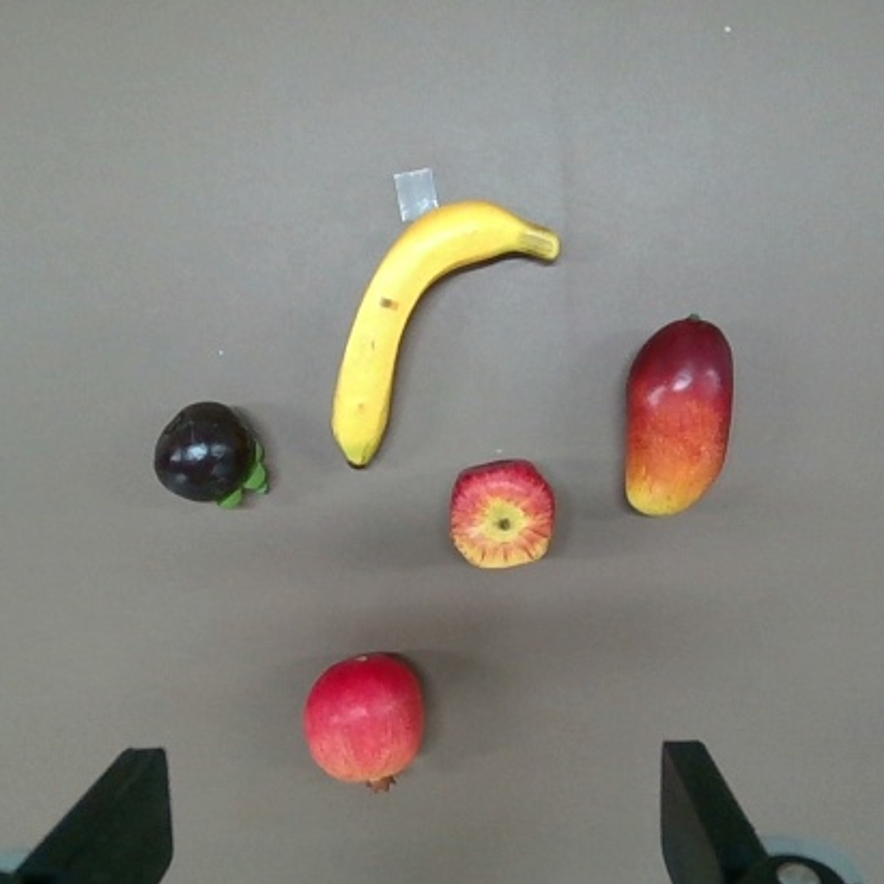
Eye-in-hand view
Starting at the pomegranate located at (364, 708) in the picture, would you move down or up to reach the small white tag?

Up.

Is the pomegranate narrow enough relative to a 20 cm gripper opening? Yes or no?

Yes.

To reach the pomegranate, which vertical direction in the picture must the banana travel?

Down.

